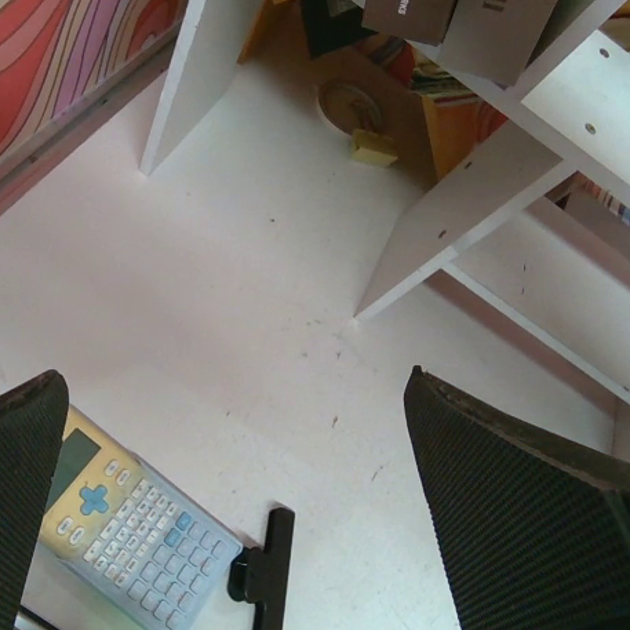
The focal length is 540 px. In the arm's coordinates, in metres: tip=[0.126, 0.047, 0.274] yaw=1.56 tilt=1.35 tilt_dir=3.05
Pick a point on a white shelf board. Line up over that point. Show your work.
White shelf board: pixel (552, 276)
Where the gripper would land: (104, 501)
Error right in the image ≈ 0.336 m
Error up in the image ≈ 0.183 m
Image right, in the arm's axes = (cos(yaw), sin(yaw)) = (cos(1.56), sin(1.56)) = (0.011, 1.000)
Image up, in the arm's axes = (-sin(yaw), cos(yaw)) = (-1.000, 0.011)
Move = error right × image right + error up × image up = 0.336 × (0.011, 1.000) + 0.183 × (-1.000, 0.011) = (-0.179, 0.338) m
Goal = tip + move = (0.126, 0.047) + (-0.179, 0.338) = (-0.053, 0.385) m
Length of the move = √((-0.179)² + 0.338²) = 0.382 m
Lined up already (within 0.02 m)? 0.382 ≥ 0.02, so no
